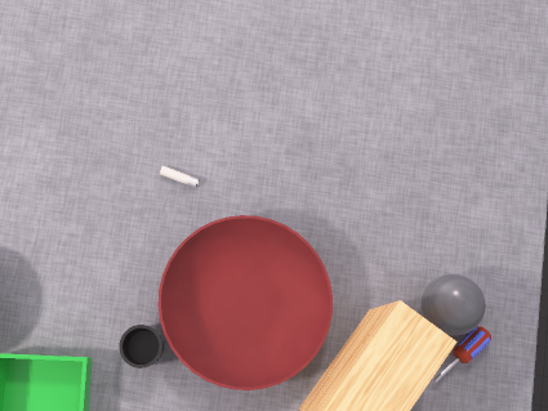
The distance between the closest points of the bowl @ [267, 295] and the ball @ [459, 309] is 9.7 centimeters.
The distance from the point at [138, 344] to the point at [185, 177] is 19.3 centimeters.
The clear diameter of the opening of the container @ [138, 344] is 3.8 centimeters.
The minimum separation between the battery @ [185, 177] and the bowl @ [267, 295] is 5.9 centimeters.
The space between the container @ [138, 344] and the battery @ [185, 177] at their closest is 16.5 centimeters.
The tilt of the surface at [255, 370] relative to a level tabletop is 42 deg.
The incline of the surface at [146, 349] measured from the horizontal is 0 deg.
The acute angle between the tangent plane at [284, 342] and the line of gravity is 60 deg.
